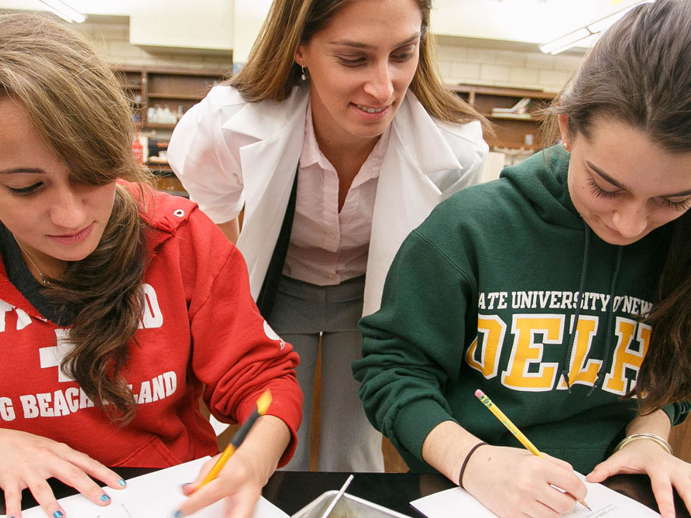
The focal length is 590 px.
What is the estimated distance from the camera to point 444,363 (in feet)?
2.98

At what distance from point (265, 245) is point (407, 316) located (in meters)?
0.51

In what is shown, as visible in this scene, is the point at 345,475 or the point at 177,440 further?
the point at 177,440

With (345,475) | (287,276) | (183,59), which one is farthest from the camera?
(183,59)

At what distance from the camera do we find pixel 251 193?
1.26 metres

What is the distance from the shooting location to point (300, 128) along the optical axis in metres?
1.29

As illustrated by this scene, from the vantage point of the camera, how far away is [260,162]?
1253 mm

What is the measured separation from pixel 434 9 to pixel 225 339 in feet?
2.84

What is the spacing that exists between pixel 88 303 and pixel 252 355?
0.77ft

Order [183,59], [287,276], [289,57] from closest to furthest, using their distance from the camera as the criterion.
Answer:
1. [289,57]
2. [287,276]
3. [183,59]

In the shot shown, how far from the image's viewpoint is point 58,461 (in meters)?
0.64

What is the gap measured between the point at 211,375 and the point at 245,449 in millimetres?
220

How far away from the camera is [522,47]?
20.9ft

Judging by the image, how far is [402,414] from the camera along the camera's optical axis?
2.76ft

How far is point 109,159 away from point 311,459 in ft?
4.27

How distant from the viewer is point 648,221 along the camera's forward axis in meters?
0.80

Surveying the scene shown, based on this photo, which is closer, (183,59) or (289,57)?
(289,57)

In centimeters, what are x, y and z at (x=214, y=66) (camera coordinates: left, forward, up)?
(149, 675, 219)

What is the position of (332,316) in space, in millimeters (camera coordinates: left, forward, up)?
(31, 1398, -135)

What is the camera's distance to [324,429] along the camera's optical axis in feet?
4.42

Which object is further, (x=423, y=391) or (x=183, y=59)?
(x=183, y=59)

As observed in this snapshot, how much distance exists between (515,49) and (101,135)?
652 centimetres

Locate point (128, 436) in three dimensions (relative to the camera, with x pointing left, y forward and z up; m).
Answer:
(0.31, 0.84, -0.25)
